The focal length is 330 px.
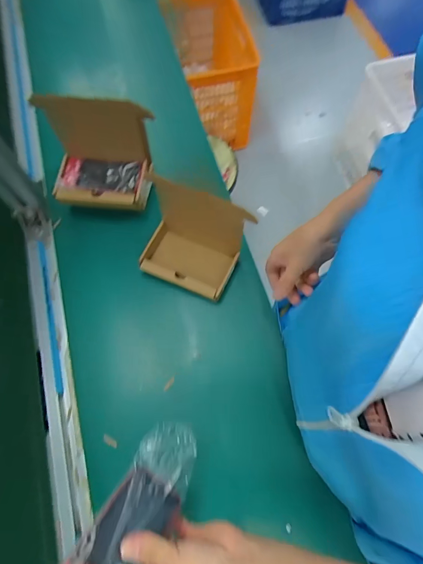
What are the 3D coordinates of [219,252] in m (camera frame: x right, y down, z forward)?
(0.012, -0.045, 0.509)

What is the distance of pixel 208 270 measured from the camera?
491mm

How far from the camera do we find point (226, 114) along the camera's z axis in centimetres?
159.9

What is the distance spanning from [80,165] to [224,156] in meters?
0.640

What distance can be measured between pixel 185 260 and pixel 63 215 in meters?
0.236

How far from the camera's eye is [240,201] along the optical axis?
1.794 metres

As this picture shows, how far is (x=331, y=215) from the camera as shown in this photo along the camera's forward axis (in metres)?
0.394

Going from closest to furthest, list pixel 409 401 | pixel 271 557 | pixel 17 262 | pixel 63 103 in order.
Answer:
pixel 409 401 < pixel 271 557 < pixel 63 103 < pixel 17 262

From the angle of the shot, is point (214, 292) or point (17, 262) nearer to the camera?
point (214, 292)

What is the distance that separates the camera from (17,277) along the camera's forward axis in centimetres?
78.9

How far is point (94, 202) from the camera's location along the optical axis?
51.6cm

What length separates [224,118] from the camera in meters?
1.610

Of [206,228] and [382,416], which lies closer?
[382,416]

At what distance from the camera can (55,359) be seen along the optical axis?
0.478 meters

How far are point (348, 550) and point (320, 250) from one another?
34.1 centimetres

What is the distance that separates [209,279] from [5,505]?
0.768 metres

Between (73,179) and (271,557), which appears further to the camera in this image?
(73,179)

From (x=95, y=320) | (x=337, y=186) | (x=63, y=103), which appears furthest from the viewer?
(x=337, y=186)

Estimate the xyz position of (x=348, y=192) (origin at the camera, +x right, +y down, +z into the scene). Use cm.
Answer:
(16.1, -10.5, 38.8)

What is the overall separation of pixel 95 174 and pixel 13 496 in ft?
2.607

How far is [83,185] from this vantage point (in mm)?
523

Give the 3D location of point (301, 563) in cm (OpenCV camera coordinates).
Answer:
(7.5, 23.3, 27.5)

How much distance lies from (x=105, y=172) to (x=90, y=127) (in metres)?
0.067
